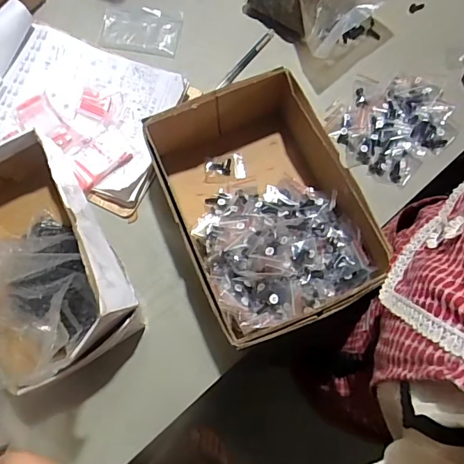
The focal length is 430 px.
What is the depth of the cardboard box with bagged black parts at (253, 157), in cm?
56.6
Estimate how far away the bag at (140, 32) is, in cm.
69.9
